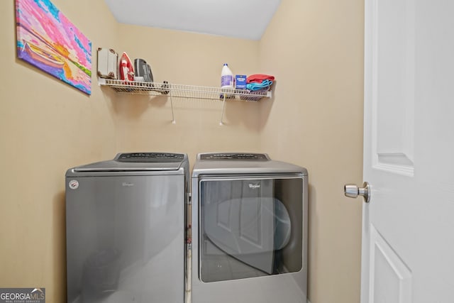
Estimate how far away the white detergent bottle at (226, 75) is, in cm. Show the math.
Edges: (226, 63), (226, 88)
Real span ≈ 26.3 cm
Span in pixels = 88 - 63 = 25 px
Focal length ≈ 180 px
Distance from the camera = focal length · real span / span in pixels = 180 · 26.3 / 25 = 189.4 cm
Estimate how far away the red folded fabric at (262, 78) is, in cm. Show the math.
Edges: (246, 78), (274, 77)
Real span ≈ 27.7 cm
Span in pixels = √((274 - 246)² + (78 - 77)²) = 28 px
Distance from the camera = focal length · real span / span in pixels = 180 · 27.7 / 28 = 178.1 cm
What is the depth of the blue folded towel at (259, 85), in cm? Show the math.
Edges: (246, 88), (272, 83)
Real span ≈ 26.4 cm
Span in pixels = √((272 - 246)² + (88 - 83)²) = 26 px
Distance from the camera = focal length · real span / span in pixels = 180 · 26.4 / 26 = 182.8 cm
